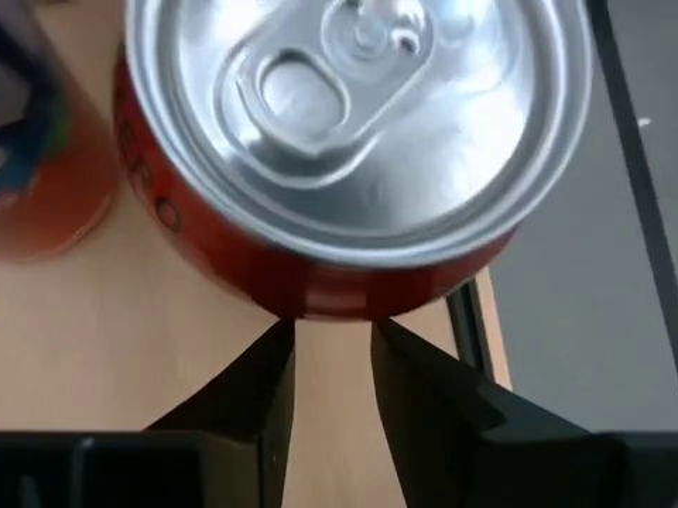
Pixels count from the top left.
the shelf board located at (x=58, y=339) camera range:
153 mm
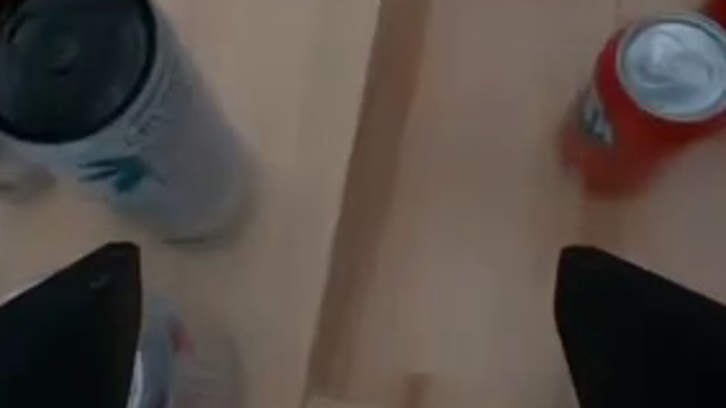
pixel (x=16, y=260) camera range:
353 mm
